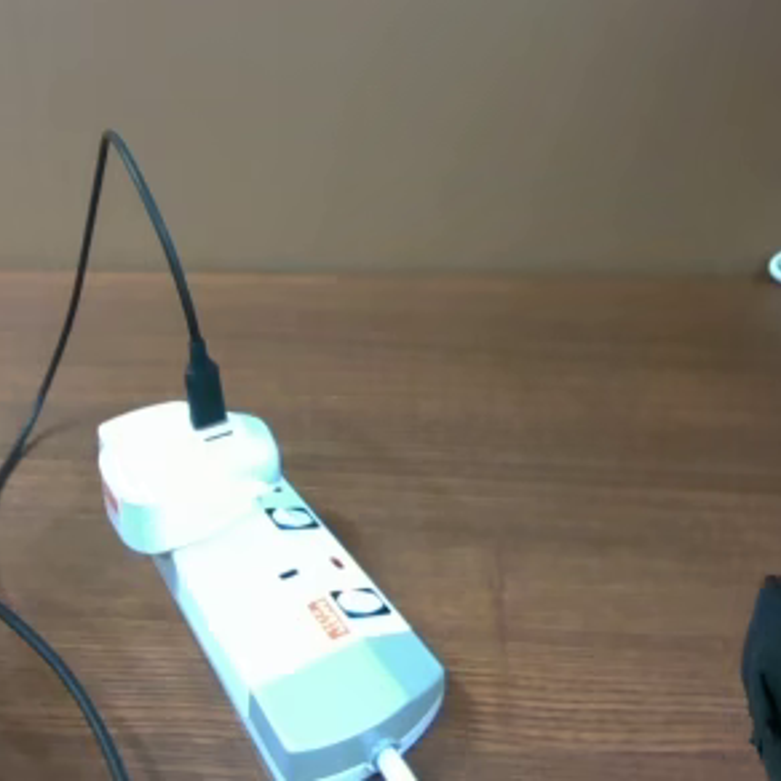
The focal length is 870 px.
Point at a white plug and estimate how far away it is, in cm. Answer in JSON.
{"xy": [185, 474], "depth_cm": 33.2}
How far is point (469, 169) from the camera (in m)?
0.62
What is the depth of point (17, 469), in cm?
42.8
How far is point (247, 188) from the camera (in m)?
0.63
